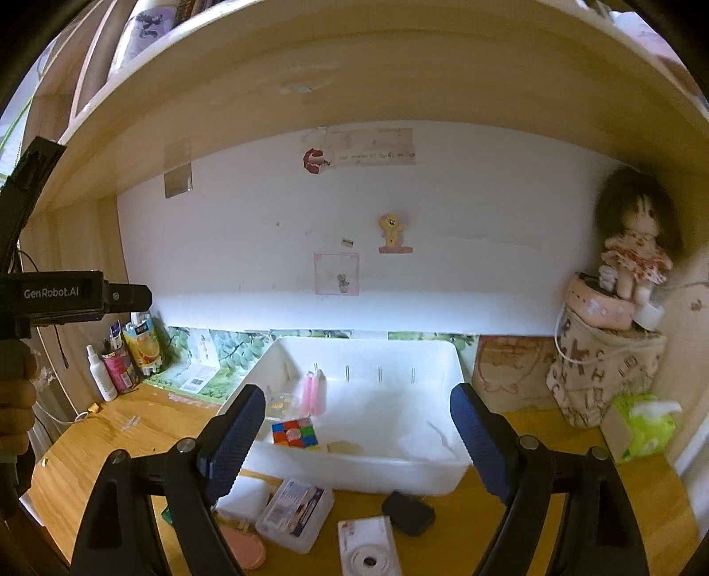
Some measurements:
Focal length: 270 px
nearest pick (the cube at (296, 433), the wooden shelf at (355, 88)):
The wooden shelf.
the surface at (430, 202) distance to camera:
14.3 inches.
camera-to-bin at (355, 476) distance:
10.2 inches.
